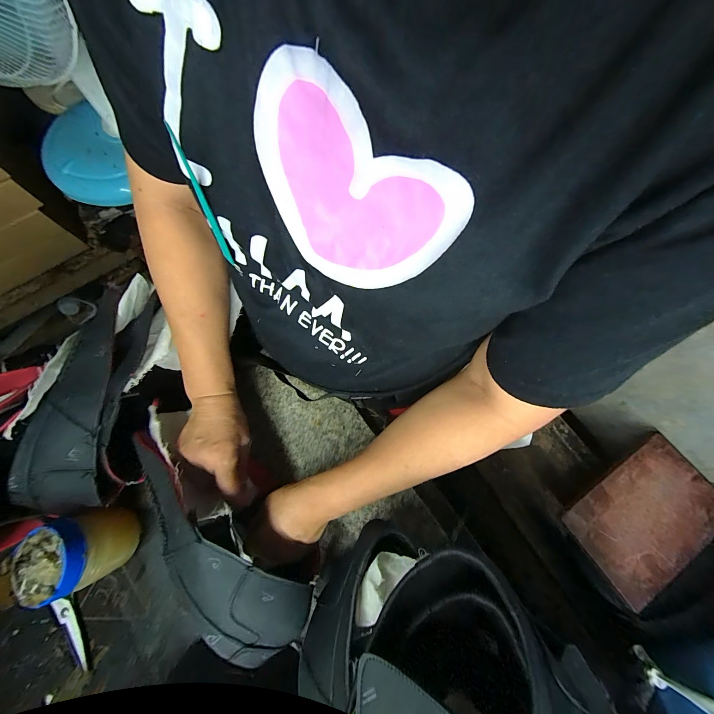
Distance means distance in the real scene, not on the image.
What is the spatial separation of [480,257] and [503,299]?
0.027 m

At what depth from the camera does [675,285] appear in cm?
12.7

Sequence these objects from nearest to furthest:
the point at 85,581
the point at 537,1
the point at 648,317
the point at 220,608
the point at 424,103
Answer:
the point at 537,1, the point at 424,103, the point at 648,317, the point at 220,608, the point at 85,581

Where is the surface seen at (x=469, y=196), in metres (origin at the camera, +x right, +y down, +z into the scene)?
(0.051, -0.072, 0.137)

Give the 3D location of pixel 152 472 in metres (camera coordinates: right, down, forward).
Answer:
(-0.233, 0.132, 0.345)

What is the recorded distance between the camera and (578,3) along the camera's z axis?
88mm

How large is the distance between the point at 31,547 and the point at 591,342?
1.759 ft

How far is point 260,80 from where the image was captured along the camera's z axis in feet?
0.457

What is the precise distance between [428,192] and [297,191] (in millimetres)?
80

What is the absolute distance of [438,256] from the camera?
0.152 metres

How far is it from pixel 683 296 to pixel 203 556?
372 mm

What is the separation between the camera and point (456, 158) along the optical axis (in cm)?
12.7

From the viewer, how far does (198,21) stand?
130 millimetres

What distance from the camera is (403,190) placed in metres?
0.148

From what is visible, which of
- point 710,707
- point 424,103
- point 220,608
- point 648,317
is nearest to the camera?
point 424,103

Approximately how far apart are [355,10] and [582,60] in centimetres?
7.9

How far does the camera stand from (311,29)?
11.4cm

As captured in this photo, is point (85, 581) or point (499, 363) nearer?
point (499, 363)

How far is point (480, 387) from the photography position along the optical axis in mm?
275

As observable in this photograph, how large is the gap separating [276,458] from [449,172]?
396mm

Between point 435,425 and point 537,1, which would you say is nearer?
point 537,1

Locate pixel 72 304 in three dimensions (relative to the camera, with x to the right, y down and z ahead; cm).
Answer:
(-94.7, -17.5, 100.6)

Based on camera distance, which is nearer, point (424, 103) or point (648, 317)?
point (424, 103)
